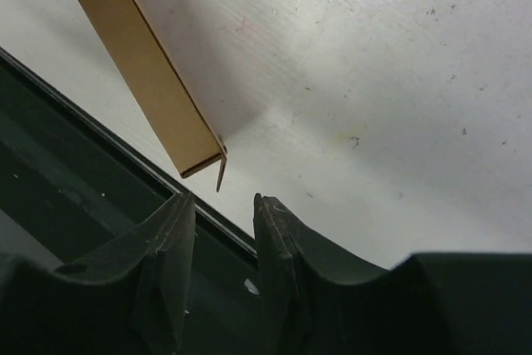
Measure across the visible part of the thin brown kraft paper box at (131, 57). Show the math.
True size: about 2.4 cm
Opposite edges: (117, 66), (158, 42)
Size in the image = sqrt((158 - 117)^2 + (66 - 42)^2) = 48 px
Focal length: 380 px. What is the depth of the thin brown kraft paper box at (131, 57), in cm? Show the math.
Distance from the camera = focal length * true size / size in the image = 380 * 2.4 / 48 = 19.0 cm
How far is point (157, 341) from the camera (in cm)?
6.5
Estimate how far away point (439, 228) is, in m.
0.24
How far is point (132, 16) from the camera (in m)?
0.18
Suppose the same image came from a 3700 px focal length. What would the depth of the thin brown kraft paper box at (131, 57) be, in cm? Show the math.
Distance from the camera = focal length * true size / size in the image = 3700 * 2.4 / 48 = 185.0 cm
